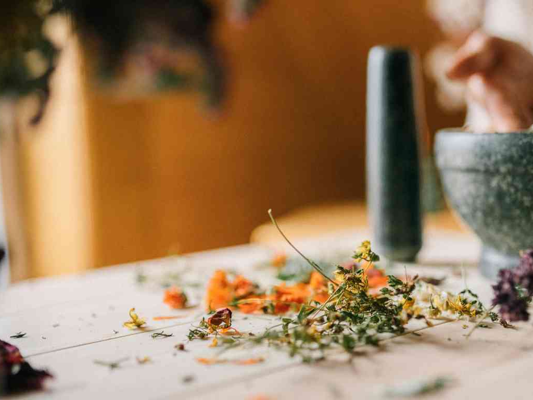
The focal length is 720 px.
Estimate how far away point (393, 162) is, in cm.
57.6
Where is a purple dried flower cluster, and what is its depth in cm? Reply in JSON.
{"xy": [522, 280], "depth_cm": 37.4}
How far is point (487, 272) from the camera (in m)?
0.527
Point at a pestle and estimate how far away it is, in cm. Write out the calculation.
Position in the image: (394, 153)
Endpoints: (392, 48), (396, 261)
Apparent size = √((396 − 392)² + (261 − 48)²) = 213 px
True size ≈ 17.0 cm
Distance = focal length × true size ÷ apparent size = 720 × 17.0 ÷ 213 = 57.5 cm
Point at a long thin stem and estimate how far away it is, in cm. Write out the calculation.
Position in the image: (298, 251)
Endpoints: (268, 210), (335, 285)
Apparent size = √((335 − 268)² + (285 − 210)²) = 101 px
True size ≈ 5.7 cm
Distance = focal length × true size ÷ apparent size = 720 × 5.7 ÷ 101 = 40.6 cm
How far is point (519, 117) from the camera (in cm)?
54.3
